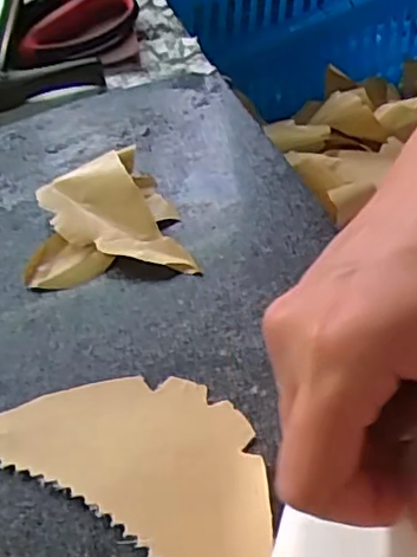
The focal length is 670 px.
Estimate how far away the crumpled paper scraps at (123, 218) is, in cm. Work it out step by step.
Edge pixels: (24, 272), (201, 272)
Actual size ≈ 9.6 cm
Size in the image = 201 - 24 = 177 px
Distance from the camera = focal length · actual size / size in the image = 670 · 9.6 / 177 = 36.3 cm
